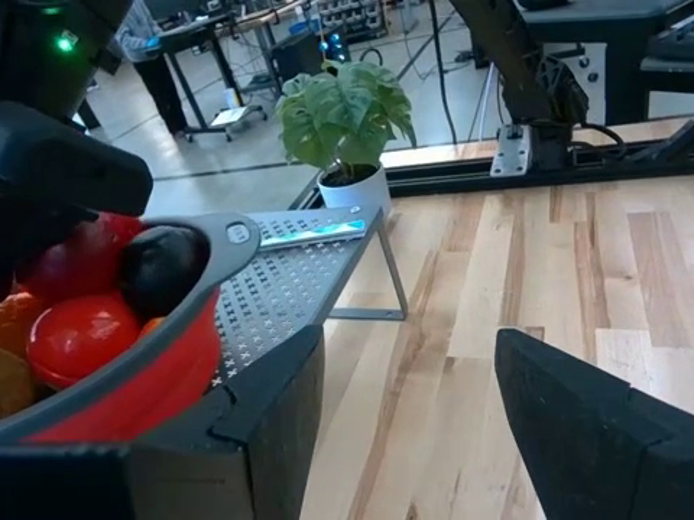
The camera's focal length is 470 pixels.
1. What distance is the spot at pixel (609, 438) from the camera at?
~6.3 cm.
2. how far between the spot at pixel (260, 45) and the spot at pixel (609, 438)
~499.2 cm.
3. Farther one, the spot at pixel (90, 429) or the spot at pixel (260, 45)?
The spot at pixel (260, 45).
4. is the spot at pixel (161, 23) nearer to camera compared to the spot at pixel (470, 192)
No.
5. How far away from the viewer does the spot at pixel (620, 291) sit?
~44.6 cm.
6. Estimate the real-world distance between the spot at pixel (324, 233) and the spot at pixel (470, 192).
~35.4 cm.
7. What's the range from the camera to the spot at pixel (324, 233)?
~40.6 cm.
